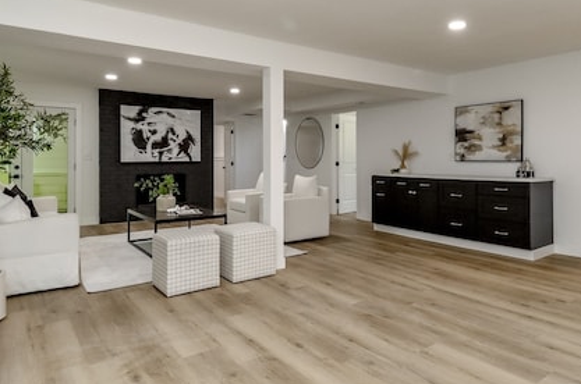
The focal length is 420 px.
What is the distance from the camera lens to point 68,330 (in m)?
2.98

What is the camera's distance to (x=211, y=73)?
5.89 metres

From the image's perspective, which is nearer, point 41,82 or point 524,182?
point 524,182

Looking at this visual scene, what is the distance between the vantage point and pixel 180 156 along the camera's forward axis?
826cm

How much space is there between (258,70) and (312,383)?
3.29 meters

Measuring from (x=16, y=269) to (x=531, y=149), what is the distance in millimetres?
5539

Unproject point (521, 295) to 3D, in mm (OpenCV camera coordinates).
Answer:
(1947, 871, 3350)

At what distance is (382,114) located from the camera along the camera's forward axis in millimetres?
7103

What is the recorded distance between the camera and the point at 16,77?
6638mm

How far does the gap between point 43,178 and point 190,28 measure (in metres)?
5.47

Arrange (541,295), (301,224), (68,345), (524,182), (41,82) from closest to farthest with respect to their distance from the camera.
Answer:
(68,345) < (541,295) < (524,182) < (301,224) < (41,82)

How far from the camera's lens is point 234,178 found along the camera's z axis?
10.8m

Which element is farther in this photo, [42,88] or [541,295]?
[42,88]

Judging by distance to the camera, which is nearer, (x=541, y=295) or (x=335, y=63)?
(x=541, y=295)

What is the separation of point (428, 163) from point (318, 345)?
14.6 feet

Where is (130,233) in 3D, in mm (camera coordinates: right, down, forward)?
(-2180, 555, 6075)

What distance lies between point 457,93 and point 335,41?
8.33 ft

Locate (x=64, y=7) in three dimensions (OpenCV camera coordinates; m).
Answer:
(-1.68, -1.40, 3.28)

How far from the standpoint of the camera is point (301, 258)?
487cm

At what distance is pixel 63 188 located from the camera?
794 centimetres

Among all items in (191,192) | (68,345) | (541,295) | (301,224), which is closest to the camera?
(68,345)

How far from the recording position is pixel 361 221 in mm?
7485

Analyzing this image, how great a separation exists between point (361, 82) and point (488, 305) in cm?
301
